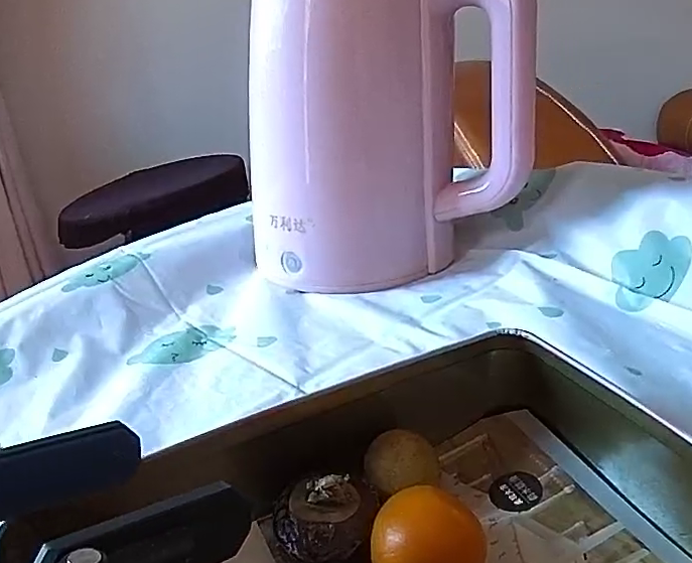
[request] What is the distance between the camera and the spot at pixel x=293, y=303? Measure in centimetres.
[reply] 38.5 cm, roughly.
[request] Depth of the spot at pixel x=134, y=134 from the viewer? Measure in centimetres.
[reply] Roughly 215.2 cm from the viewpoint.
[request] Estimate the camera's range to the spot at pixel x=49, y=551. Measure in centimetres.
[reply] The depth is 10.2 cm.
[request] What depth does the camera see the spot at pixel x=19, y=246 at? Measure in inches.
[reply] The spot at pixel x=19, y=246 sits about 73.8 in away.
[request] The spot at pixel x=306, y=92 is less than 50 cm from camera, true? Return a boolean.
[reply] true
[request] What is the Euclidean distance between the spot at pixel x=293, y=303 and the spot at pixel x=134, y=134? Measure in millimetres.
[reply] Around 2006 mm, point to point.
